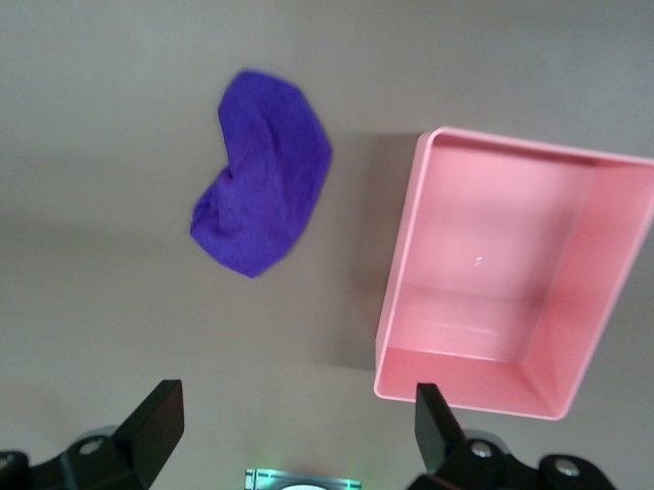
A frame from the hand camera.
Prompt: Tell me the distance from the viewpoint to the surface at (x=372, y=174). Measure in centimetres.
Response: 48.9

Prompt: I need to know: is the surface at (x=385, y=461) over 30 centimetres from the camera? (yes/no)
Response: yes

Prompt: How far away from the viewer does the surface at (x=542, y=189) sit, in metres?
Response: 0.486

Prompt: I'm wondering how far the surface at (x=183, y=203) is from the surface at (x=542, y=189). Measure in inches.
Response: 17.8

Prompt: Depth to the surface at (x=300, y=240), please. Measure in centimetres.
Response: 52.1

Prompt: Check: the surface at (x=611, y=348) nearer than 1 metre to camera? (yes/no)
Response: yes

